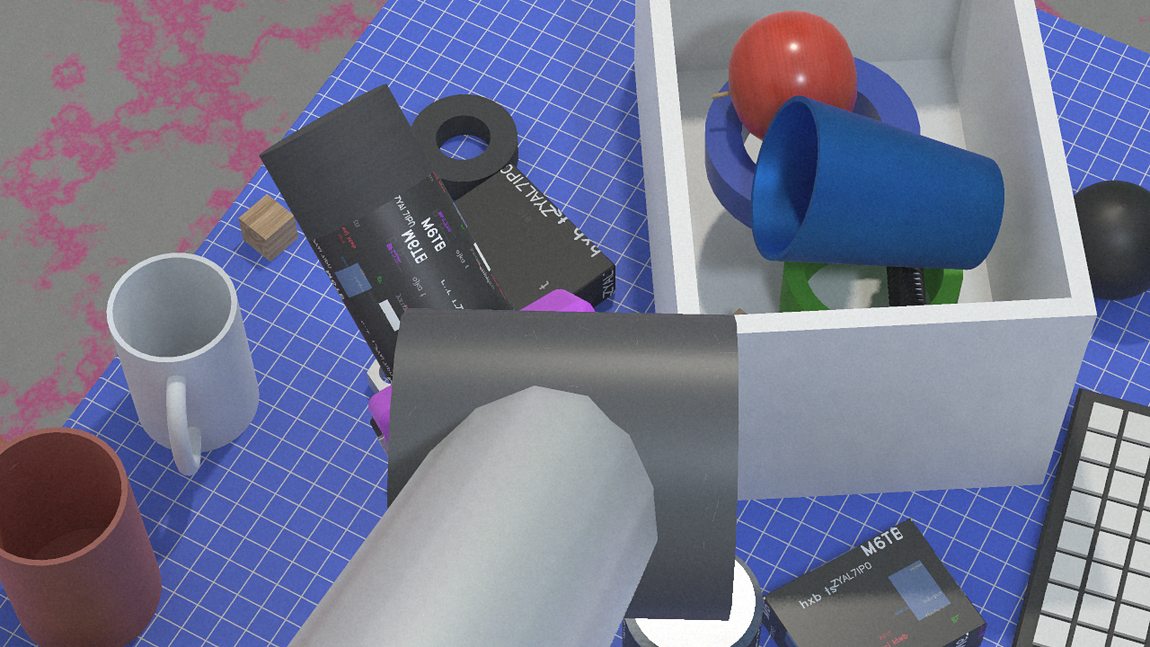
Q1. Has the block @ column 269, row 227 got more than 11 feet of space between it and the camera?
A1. Nope

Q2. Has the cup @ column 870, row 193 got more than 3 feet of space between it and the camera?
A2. Yep

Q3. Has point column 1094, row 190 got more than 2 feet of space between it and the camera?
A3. Yep

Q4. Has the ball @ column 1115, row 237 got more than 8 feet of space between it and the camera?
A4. Nope

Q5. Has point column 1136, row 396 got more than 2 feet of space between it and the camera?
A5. Yep

